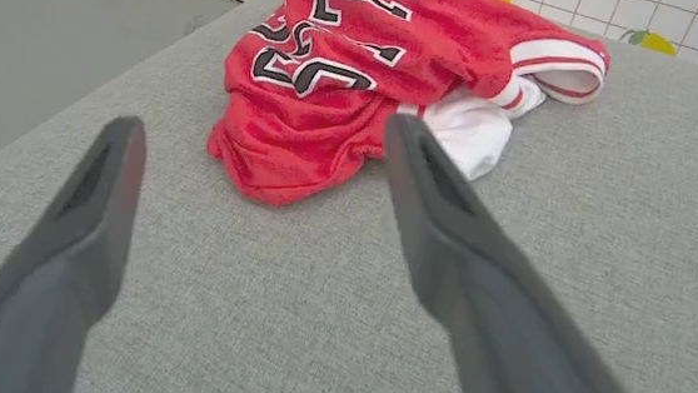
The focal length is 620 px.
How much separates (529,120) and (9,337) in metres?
0.339

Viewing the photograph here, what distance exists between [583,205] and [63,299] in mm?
285

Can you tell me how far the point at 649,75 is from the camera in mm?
439

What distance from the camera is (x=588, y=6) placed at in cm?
95.7

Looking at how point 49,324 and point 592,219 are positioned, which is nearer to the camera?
point 49,324

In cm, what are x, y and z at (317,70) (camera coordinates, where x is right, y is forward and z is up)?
(-1.5, 29.8, 6.2)

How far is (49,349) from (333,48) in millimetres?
251

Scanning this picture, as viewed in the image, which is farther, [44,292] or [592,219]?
[592,219]

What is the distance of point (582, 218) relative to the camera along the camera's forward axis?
0.311 m

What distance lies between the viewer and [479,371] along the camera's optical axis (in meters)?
0.078

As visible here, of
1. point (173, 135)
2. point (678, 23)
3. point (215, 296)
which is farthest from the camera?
point (678, 23)

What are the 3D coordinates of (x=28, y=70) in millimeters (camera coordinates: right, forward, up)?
(-551, 962, 212)

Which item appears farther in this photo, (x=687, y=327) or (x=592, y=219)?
(x=592, y=219)

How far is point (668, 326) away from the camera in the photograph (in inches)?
10.78

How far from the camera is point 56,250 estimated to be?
0.076m

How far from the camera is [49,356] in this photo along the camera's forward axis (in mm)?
70

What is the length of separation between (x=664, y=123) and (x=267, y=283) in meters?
0.267

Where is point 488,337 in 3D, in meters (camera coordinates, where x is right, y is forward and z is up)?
(0.015, 0.076, -0.016)

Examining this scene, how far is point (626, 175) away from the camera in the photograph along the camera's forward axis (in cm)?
34.0

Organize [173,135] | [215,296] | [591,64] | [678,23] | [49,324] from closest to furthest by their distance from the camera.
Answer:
[49,324], [215,296], [173,135], [591,64], [678,23]

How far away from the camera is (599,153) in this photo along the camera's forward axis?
35.3 cm

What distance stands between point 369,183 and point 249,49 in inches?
3.92
